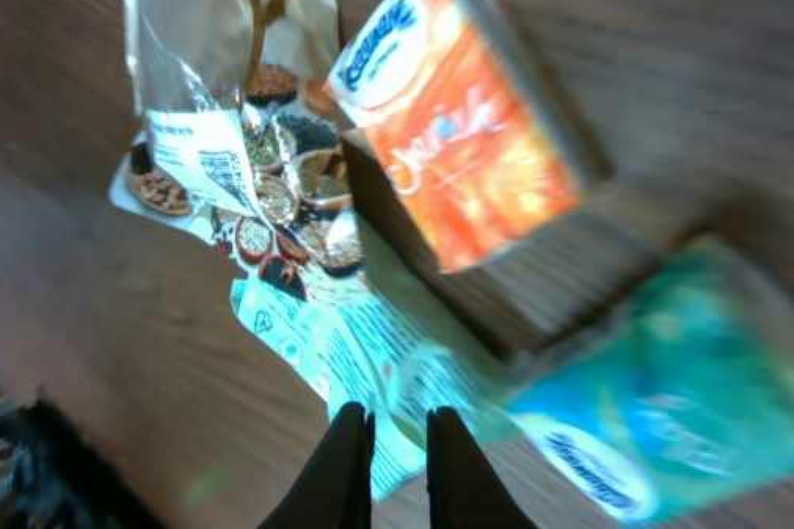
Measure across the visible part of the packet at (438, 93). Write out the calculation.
Actual size ≈ 7.2 cm
Edge pixels: (381, 3), (529, 233)
Size in pixels = sqrt((529 - 381)^2 + (233 - 3)^2) = 274 px
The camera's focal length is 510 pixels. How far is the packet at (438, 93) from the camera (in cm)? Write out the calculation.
Distance = focal length * actual size / size in pixels = 510 * 7.2 / 274 = 13.4 cm
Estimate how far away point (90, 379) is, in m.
0.36
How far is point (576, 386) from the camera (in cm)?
13.3
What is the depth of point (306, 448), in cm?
25.3
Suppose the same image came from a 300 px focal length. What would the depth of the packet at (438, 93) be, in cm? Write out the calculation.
Distance = focal length * actual size / size in pixels = 300 * 7.2 / 274 = 7.9 cm
